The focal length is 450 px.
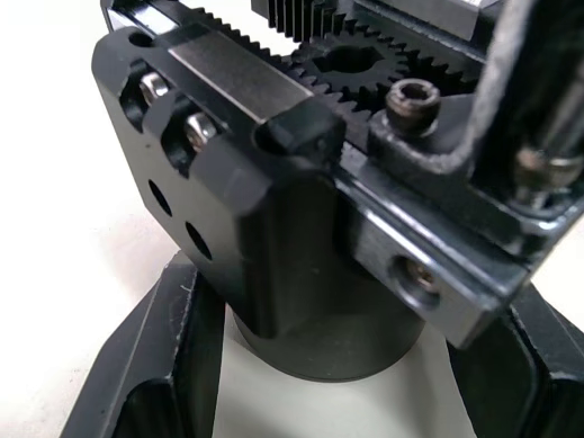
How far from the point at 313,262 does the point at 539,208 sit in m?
0.028

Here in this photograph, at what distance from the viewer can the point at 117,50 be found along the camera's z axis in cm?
6.2

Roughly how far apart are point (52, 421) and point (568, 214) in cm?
9.5

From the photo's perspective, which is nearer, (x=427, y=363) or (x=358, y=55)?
(x=358, y=55)

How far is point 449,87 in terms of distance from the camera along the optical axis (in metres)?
0.062

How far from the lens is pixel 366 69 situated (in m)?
0.065

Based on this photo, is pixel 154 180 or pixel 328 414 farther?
pixel 328 414

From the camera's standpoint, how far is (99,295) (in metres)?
0.103

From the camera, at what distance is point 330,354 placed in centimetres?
7.8

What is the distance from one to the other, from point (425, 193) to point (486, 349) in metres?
0.034

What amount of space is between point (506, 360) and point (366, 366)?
2.5 cm

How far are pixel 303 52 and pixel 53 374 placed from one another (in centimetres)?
8.1

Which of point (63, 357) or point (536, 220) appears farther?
point (63, 357)

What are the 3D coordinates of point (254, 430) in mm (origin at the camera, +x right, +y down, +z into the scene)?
(-7, 41, 86)

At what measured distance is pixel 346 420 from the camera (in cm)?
8.7

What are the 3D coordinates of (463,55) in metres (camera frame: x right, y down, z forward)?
(0.024, -0.023, 0.062)

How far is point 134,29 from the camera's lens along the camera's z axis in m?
0.063

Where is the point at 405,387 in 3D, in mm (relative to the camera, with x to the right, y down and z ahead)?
(24, 35, 91)

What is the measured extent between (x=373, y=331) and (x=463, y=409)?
30 mm

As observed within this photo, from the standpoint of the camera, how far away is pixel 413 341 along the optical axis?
3.70 inches

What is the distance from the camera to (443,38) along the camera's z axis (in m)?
0.065
